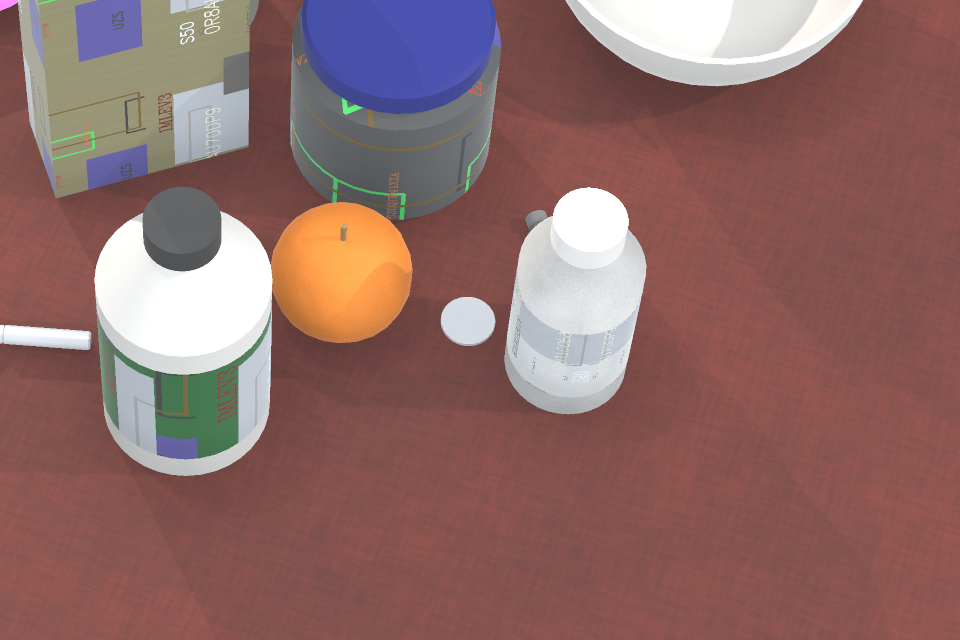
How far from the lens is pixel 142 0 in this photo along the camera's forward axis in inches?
50.99

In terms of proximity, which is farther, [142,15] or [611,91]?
[611,91]

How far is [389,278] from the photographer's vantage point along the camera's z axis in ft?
4.38

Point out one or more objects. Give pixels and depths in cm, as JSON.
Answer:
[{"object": "jar", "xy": [393, 100], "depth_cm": 132.3}]

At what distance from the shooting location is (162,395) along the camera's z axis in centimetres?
127.7

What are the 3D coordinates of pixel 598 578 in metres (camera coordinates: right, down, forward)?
(0.049, 0.106, 1.324)

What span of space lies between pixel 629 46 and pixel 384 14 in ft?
0.38

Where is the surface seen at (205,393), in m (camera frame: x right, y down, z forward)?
(-0.109, 0.029, 1.277)

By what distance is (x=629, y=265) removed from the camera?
129.3 centimetres

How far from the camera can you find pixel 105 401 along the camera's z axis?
1326mm

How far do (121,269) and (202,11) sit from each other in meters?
0.13

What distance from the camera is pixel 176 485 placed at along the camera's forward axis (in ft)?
4.37

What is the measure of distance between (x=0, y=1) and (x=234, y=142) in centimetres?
12.3

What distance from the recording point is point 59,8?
4.199 feet

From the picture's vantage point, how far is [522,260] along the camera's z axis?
1303 millimetres

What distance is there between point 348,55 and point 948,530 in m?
0.32

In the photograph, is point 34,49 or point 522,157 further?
point 522,157

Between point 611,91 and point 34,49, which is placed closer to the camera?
point 34,49
